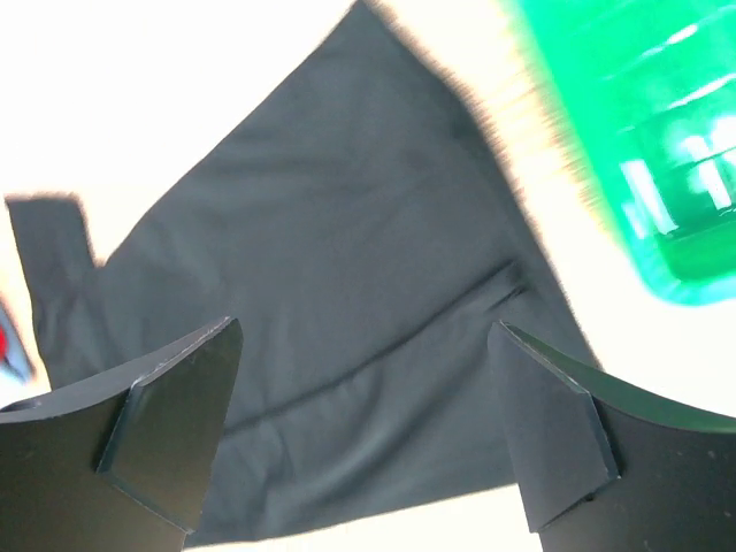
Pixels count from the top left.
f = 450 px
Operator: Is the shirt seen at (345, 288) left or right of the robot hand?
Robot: The shirt seen at (345, 288)? left.
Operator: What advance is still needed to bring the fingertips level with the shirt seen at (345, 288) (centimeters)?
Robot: Around 11.8cm to go.
